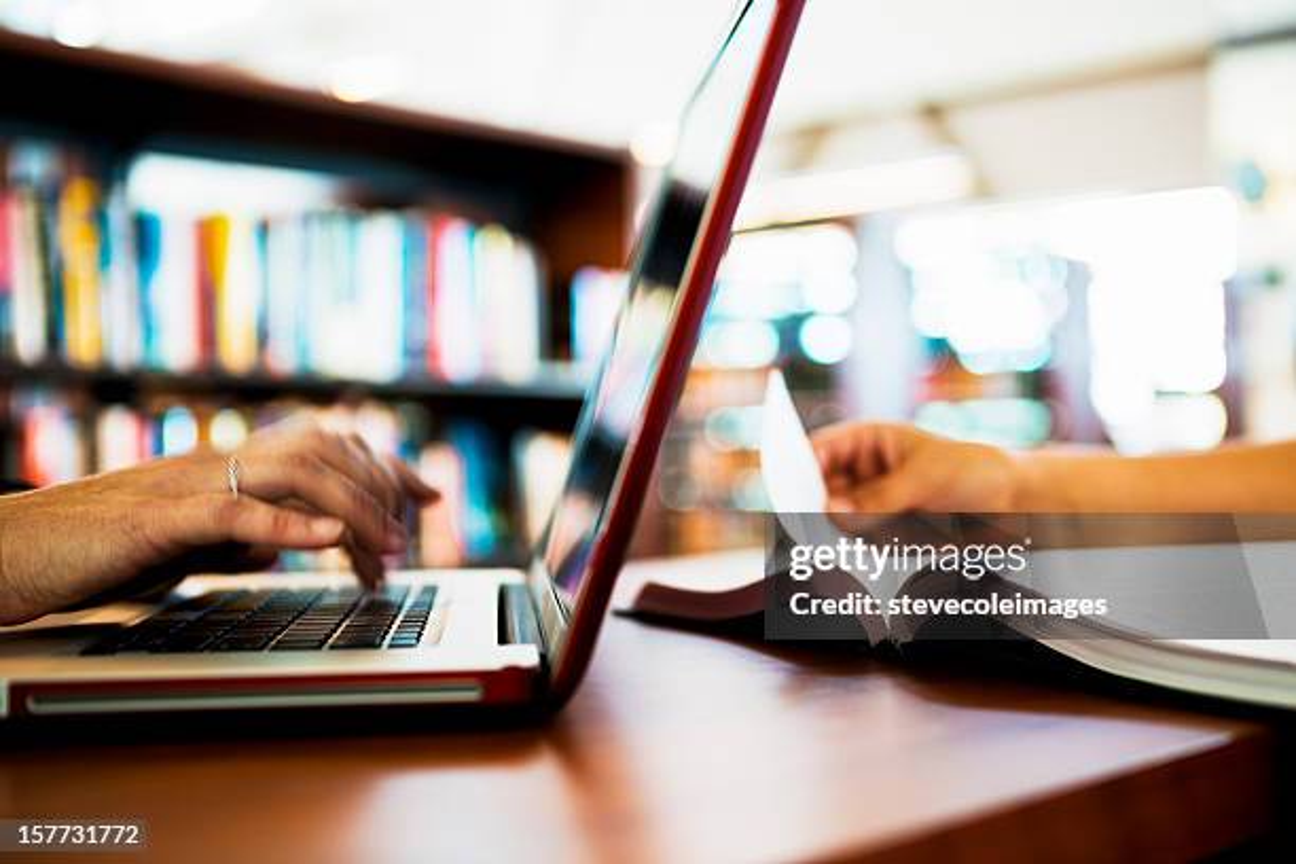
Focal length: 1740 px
Operator: Which is closest to the camera between the laptop keyboard and the spot at 1278,687?
Robot: the spot at 1278,687
Operator: Which one is closer to the lens, the spot at 1267,693 or the spot at 1172,477, in this image?
Robot: the spot at 1267,693
Operator: What depth would a depth sensor at the camera report for the spot at 1129,666?
Robot: 50.4 centimetres
Operator: Give an estimate of the distance between the laptop keyboard at 278,623 and the spot at 1172,477.
Robot: 37.1 centimetres
